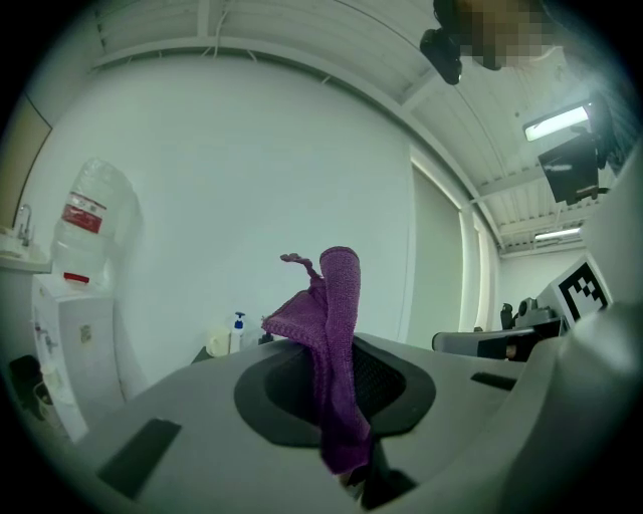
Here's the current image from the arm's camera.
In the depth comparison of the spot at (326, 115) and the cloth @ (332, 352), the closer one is the cloth @ (332, 352).
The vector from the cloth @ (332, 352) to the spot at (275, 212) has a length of 65.4 centimetres.
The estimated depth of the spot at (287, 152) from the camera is 69.0 centimetres.
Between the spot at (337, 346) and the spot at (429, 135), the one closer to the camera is the spot at (337, 346).
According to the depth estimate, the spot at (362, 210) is 83.0 centimetres from the camera.
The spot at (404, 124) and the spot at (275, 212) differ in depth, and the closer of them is the spot at (275, 212).
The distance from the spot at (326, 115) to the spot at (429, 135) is 119.4 centimetres.
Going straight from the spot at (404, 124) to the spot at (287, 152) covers 136.9 centimetres.
